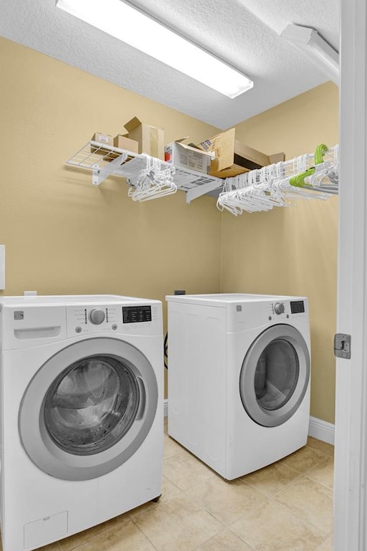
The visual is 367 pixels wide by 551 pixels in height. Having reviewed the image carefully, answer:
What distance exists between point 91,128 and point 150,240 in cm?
85

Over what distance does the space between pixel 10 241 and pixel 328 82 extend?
2.29 metres

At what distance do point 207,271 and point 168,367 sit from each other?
3.21 ft

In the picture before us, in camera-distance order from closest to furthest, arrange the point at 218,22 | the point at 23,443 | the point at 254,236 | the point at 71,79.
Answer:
1. the point at 23,443
2. the point at 218,22
3. the point at 71,79
4. the point at 254,236

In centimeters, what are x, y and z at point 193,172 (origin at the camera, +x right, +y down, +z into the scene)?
(7, -68, 221)

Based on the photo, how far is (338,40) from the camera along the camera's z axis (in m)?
1.74

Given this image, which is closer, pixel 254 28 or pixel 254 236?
pixel 254 28

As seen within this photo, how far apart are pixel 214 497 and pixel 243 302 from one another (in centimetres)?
97

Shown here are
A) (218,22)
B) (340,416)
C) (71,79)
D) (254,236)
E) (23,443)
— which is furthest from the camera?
(254,236)

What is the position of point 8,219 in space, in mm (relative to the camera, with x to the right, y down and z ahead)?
(-1010, -322, 1938)

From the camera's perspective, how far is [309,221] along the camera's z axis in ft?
7.66

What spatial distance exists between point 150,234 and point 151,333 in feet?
3.80

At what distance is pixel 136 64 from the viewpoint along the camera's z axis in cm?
213

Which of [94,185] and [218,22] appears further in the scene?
[94,185]

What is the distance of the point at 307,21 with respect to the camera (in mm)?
1725

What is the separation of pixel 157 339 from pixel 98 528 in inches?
33.2

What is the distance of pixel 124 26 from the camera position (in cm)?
177

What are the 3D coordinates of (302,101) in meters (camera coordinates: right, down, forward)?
(0.86, -1.25, 2.42)

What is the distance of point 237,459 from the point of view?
1745 mm

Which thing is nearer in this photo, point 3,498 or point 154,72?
point 3,498

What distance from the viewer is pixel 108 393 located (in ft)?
4.90

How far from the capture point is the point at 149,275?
2519 mm

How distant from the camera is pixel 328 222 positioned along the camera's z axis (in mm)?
2232
